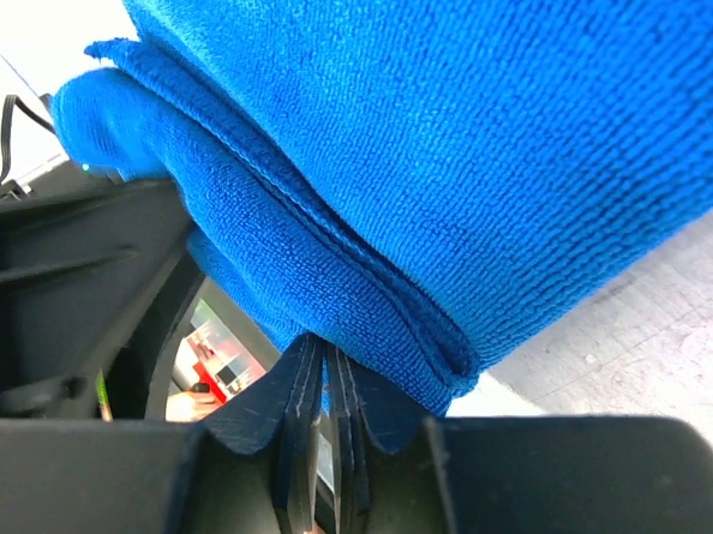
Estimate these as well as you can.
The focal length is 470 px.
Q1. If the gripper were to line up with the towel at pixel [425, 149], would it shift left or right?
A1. Right

